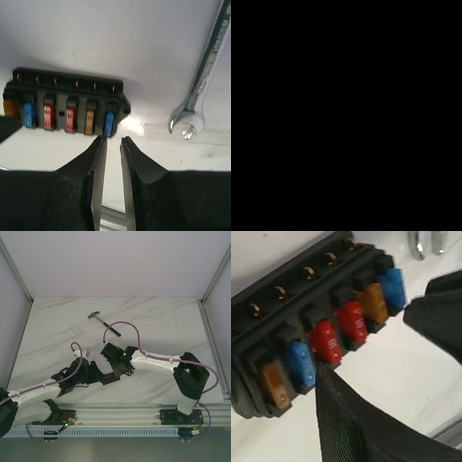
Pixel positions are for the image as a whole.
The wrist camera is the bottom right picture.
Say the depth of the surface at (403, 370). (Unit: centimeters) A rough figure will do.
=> 28
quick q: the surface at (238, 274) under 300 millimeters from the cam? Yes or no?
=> yes
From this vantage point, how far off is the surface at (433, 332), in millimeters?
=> 185
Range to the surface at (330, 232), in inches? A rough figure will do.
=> 8
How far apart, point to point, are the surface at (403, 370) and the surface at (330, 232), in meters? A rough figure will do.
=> 0.11
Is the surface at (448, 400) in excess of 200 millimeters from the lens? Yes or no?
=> yes
